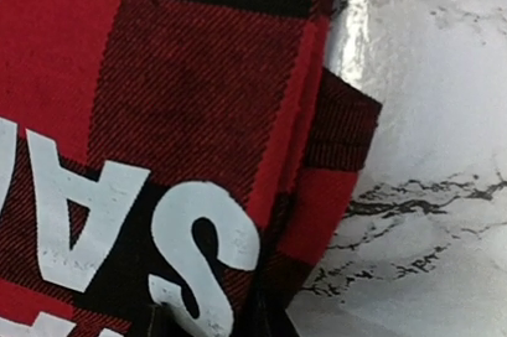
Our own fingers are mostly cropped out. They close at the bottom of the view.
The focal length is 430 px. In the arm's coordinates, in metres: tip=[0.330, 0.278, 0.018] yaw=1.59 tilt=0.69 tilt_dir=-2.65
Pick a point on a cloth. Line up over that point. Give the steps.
Cloth: pixel (88, 140)
Going straight down, the gripper lands at: (200, 322)
Offset right in the image ≈ -0.025 m
Offset up in the image ≈ 0.043 m
Image right, in the arm's axes = (cos(yaw), sin(yaw)) = (cos(1.59), sin(1.59)) = (-0.019, 1.000)
Image up, in the arm's axes = (-sin(yaw), cos(yaw)) = (-1.000, -0.019)
Move = offset right · image right + offset up · image up = -0.025 · (-0.019, 1.000) + 0.043 · (-1.000, -0.019) = (-0.043, -0.026) m
Goal = tip + move = (0.330, 0.278) + (-0.043, -0.026) = (0.287, 0.252) m
Length of the move = √((-0.043)² + (-0.026)²) = 0.050 m
Lined up already (within 0.02 m)? 0.050 ≥ 0.02, so no
